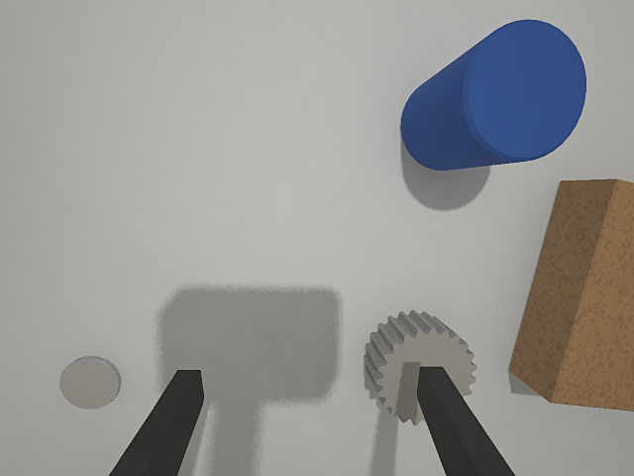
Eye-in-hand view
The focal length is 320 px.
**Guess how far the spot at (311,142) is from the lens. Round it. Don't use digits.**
Twelve centimetres.

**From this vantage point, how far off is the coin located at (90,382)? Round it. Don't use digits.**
Twelve centimetres.

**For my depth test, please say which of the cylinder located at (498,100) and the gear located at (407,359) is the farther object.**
The gear.

